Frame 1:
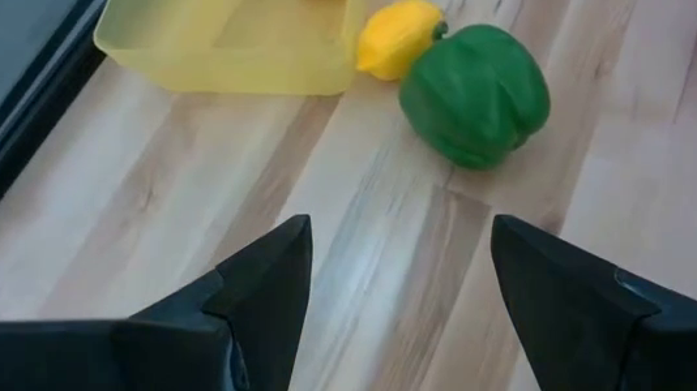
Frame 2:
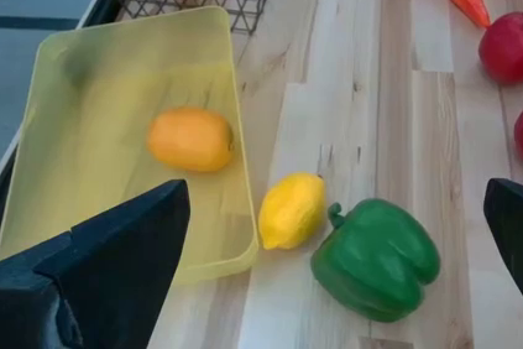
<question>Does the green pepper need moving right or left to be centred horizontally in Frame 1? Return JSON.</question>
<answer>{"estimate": "left"}</answer>
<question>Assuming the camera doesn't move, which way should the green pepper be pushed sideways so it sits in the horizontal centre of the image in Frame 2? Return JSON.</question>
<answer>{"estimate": "left"}</answer>
